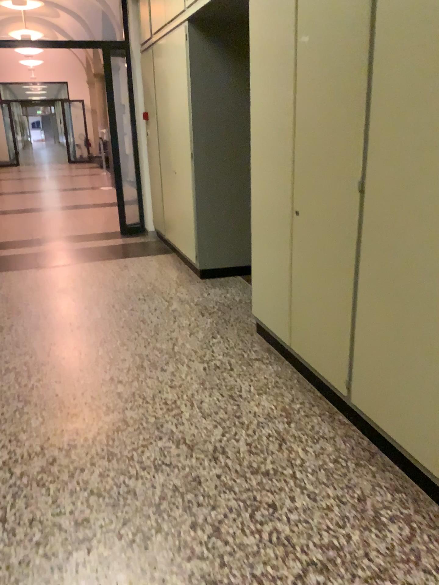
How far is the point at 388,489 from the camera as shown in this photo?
197 cm

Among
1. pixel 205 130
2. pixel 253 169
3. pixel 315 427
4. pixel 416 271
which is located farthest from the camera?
pixel 205 130

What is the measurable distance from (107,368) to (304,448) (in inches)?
53.8

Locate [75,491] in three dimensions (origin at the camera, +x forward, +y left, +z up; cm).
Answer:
(202, 59, -85)

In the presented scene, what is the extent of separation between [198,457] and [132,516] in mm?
416

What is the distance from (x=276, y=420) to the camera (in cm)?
245

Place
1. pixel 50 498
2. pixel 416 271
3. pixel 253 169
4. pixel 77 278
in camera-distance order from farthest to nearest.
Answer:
pixel 77 278, pixel 253 169, pixel 50 498, pixel 416 271

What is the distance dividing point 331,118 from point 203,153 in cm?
230

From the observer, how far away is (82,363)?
10.2 feet

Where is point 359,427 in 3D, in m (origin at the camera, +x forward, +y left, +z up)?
(2.31, -0.66, -0.67)

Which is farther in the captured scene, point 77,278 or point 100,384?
point 77,278

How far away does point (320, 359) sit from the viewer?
2549mm

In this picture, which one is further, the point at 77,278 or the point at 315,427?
the point at 77,278

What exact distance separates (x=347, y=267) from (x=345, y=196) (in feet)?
1.02

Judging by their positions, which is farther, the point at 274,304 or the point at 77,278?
the point at 77,278

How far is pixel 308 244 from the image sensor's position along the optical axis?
2506 millimetres

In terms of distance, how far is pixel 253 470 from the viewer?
2.11 meters

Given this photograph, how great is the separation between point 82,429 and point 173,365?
2.48 feet

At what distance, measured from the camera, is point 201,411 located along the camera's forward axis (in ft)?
8.38

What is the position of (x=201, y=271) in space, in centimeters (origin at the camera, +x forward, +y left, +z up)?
(462, 16, 13)

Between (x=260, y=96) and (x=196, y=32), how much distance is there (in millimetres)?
1640

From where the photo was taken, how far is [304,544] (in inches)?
68.2

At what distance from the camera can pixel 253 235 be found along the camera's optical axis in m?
3.15
